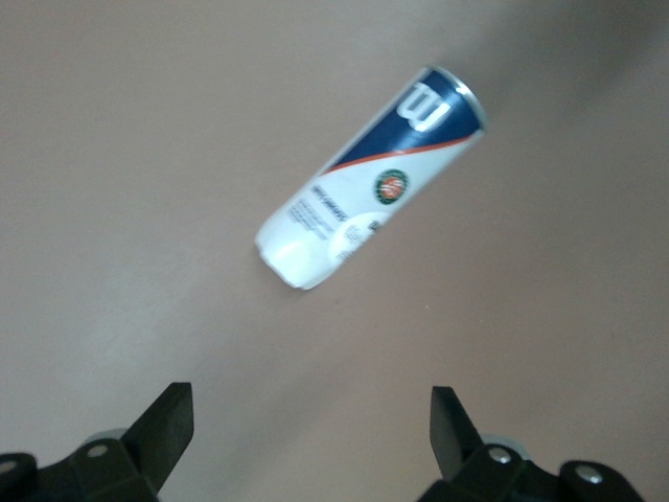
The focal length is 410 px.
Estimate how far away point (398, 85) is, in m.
0.376
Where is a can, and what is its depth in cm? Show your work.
Location: (433, 120)
Opposite edges: (276, 272), (468, 87)
Size in the image = √((468 − 276)² + (272 − 87)²) = 267 px
True size ≈ 21.2 cm
Distance from the camera = focal length × true size / size in the image = 410 × 21.2 / 267 = 32.6 cm
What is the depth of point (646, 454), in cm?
46.9
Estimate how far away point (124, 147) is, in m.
0.379
